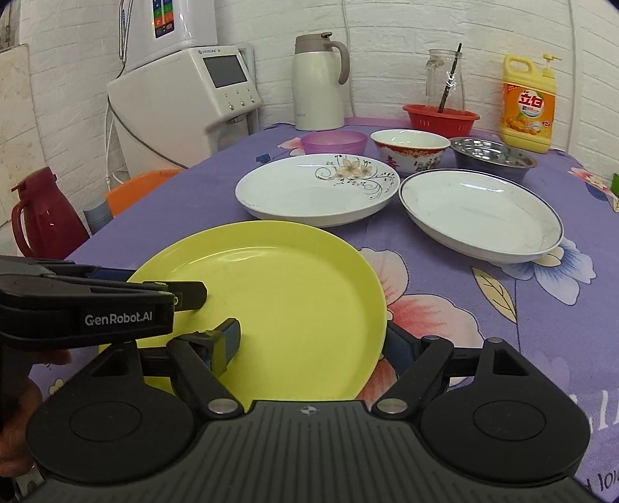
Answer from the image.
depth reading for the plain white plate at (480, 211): 10.8 inches
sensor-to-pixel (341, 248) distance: 6.8 inches
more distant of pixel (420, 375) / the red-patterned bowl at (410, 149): The red-patterned bowl at (410, 149)
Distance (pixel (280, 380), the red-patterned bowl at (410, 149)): 11.9 inches
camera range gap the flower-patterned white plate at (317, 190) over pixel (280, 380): 8.4 inches
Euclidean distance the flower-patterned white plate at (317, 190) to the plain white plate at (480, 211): 7.6 inches
